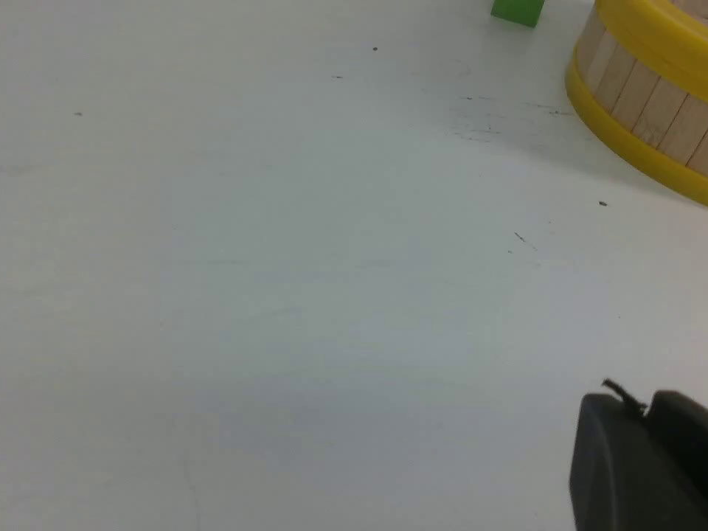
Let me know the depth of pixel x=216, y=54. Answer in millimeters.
397

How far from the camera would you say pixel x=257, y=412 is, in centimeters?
23.1

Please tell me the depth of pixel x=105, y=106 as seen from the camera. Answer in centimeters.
34.3

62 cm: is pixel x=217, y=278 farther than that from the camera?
no

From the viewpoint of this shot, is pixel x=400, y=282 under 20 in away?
yes

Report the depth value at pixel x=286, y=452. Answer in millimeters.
222

